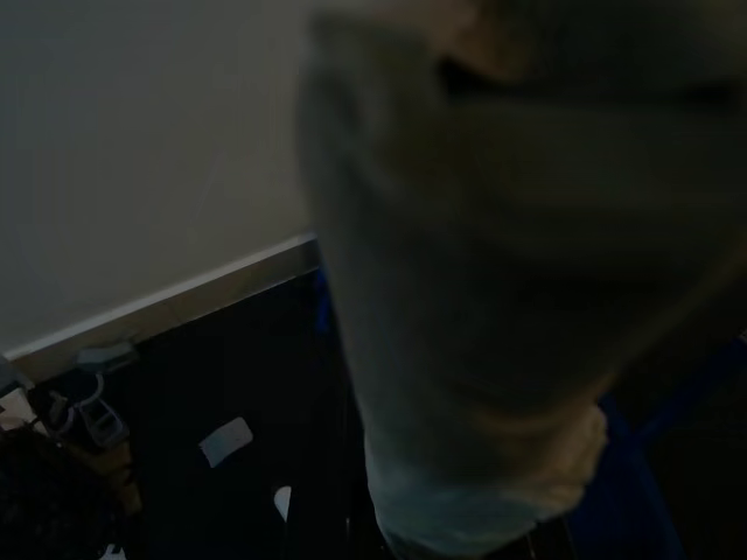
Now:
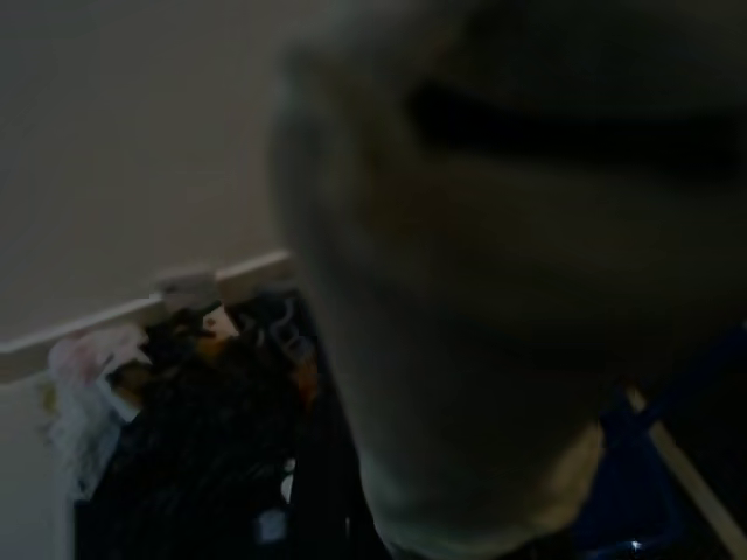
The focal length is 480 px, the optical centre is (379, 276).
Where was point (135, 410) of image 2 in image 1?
out of view
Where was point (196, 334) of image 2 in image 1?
out of view
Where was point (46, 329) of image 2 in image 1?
out of view
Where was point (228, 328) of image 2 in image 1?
[25, 412]
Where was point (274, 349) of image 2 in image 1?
[85, 429]
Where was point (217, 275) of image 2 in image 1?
[11, 354]
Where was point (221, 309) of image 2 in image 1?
[21, 390]
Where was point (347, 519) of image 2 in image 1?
on the gripper
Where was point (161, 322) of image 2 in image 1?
out of view
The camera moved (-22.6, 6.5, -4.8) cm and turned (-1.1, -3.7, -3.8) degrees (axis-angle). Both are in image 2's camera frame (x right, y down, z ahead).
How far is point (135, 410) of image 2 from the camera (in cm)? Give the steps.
In image 1: out of view, so can't triangulate
Depth ≈ 61.7 cm
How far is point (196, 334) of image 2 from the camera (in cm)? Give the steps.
In image 1: out of view, so can't triangulate
Depth ≈ 69.9 cm
